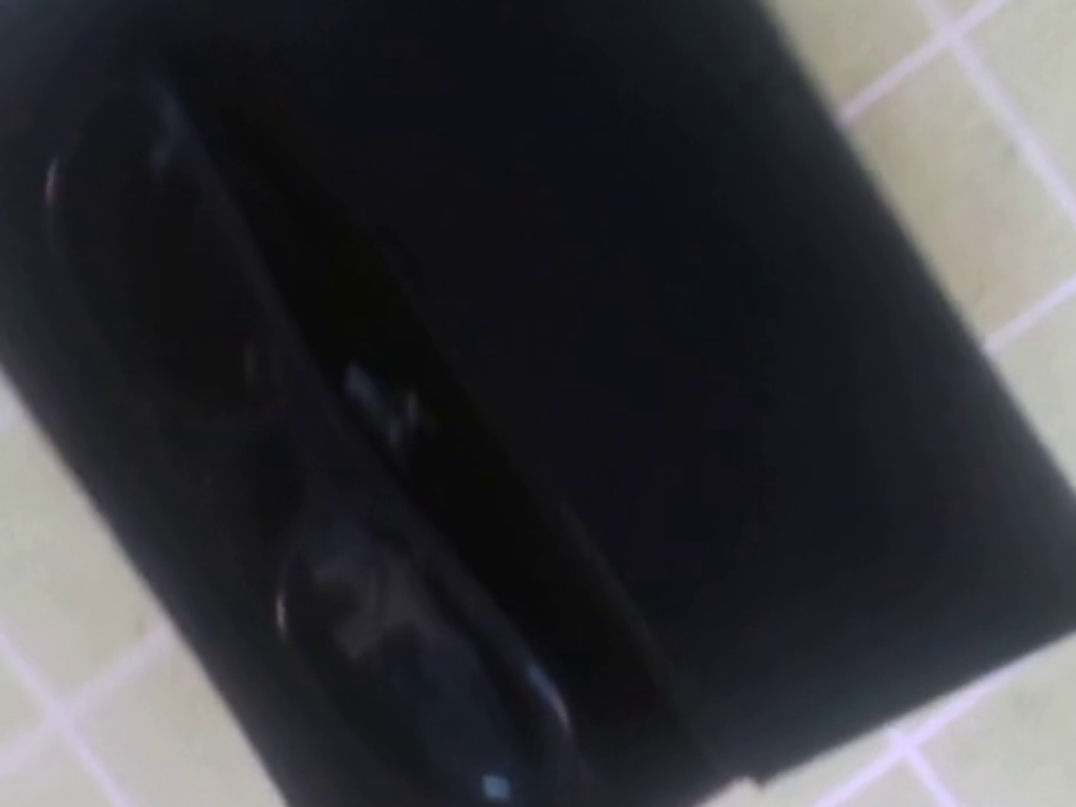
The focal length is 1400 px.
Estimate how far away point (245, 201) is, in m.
0.22
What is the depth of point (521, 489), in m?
0.22
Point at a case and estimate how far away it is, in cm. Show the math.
Pixel: (723, 384)
Edges: (134, 565), (831, 118)
Apparent span = √((831 − 134)² + (565 − 118)²) = 828 px
Physical span ≈ 12.7 cm
Distance = focal length × physical span / apparent span = 1400 × 12.7 / 828 = 21.5 cm
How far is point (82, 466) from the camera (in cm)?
22.1
